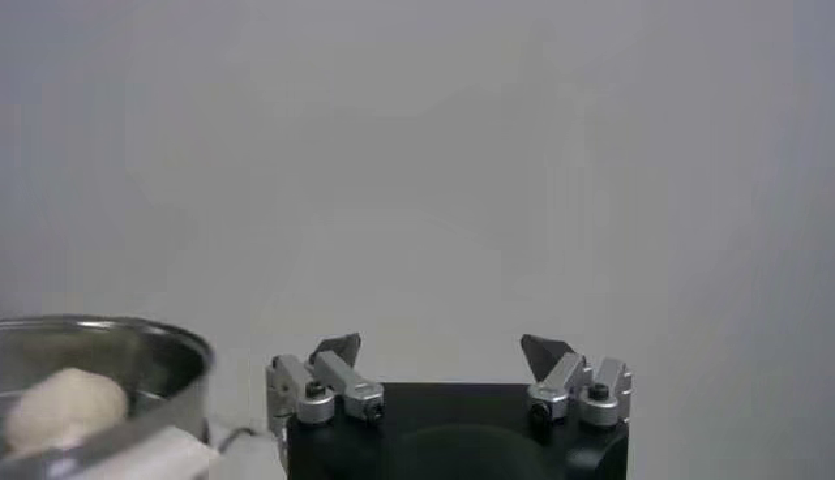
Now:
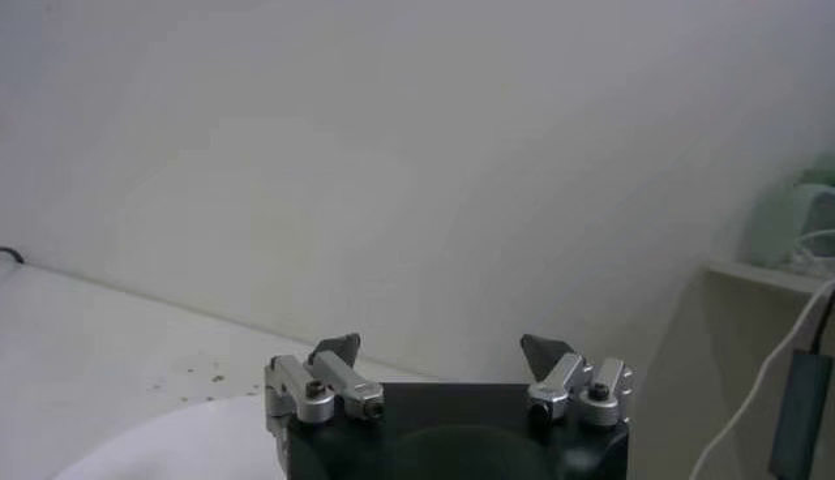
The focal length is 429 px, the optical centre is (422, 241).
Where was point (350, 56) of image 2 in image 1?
[506, 199]
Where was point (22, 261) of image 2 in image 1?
[256, 432]
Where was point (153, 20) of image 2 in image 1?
[324, 208]
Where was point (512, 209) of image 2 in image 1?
[741, 336]
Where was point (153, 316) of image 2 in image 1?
out of view
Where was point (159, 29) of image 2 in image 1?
[330, 214]
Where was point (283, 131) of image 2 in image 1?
[452, 286]
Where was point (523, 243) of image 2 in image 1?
[770, 377]
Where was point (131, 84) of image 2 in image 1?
[315, 267]
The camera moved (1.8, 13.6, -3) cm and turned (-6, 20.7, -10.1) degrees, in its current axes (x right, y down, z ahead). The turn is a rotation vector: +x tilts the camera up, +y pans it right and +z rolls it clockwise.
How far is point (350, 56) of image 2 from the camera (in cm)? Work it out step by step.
Same point in image 1: (506, 199)
Lens distortion: small
Without the rotation = (506, 199) rotated by (6, -20.7, 10.1) degrees = (360, 155)
Shift in y = 155 − 56 = 99 px
Pixels from centre = 155 − 241 = -86 px
Depth = (focal length × move down − pixels from centre × move ahead) ÷ shift = (429 × 13.6 − (-86) × (-3)) ÷ 99 = (5834.4 − 258) ÷ 99 = 5576.4 ÷ 99 = 56.3 cm
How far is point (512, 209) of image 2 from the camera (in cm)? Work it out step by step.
Same point in image 1: (741, 336)
Lens distortion: small
Without the rotation = (741, 336) rotated by (6, -20.7, 10.1) degrees = (528, 311)
Shift in y = 311 − 209 = 102 px
Pixels from centre = 311 − 241 = 70 px
Depth = (focal length × move down − pixels from centre × move ahead) ÷ shift = (429 × 13.6 − 70 × (-3)) ÷ 102 = (5834.4 − (-210)) ÷ 102 = 6044.4 ÷ 102 = 59.3 cm
